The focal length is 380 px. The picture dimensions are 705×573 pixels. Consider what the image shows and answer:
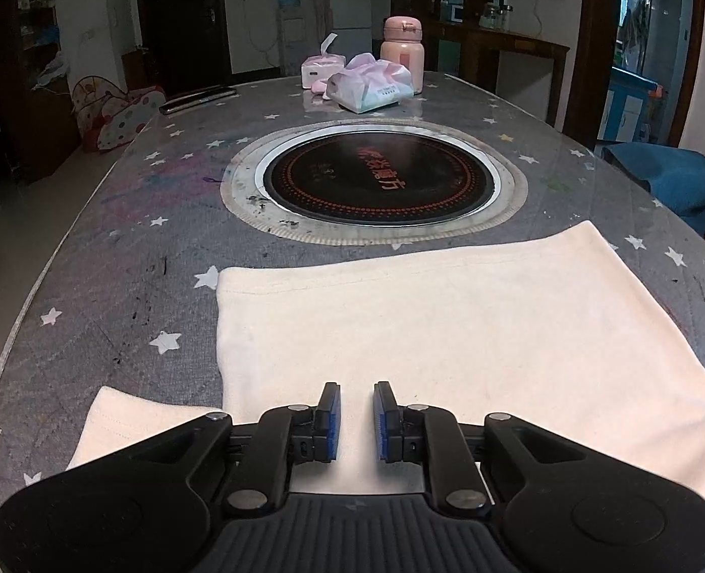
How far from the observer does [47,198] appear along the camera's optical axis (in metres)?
2.06

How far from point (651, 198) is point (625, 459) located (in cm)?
38.7

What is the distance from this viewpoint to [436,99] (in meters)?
0.61

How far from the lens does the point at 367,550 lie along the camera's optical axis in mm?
47

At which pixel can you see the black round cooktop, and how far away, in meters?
[380,183], 0.354 meters

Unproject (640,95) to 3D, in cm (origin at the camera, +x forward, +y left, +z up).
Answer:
(211.2, -236.5, 161.8)

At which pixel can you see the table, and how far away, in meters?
[102,269], 0.262 meters

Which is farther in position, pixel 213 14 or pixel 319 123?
pixel 213 14

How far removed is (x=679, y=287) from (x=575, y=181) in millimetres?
181

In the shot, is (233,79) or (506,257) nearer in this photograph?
(506,257)

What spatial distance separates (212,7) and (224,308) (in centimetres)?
475.5

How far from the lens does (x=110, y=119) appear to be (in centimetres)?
244.5

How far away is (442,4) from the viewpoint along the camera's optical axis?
3.32m

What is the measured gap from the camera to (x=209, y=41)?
350.3 cm

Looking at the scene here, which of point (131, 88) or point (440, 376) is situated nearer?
point (440, 376)

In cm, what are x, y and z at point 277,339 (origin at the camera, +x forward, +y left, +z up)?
(19.6, 4.0, -2.8)

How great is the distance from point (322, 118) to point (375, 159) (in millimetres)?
172

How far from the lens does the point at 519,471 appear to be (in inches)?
2.54

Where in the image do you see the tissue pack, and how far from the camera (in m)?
[372,85], 0.509 m

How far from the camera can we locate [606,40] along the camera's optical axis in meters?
1.56
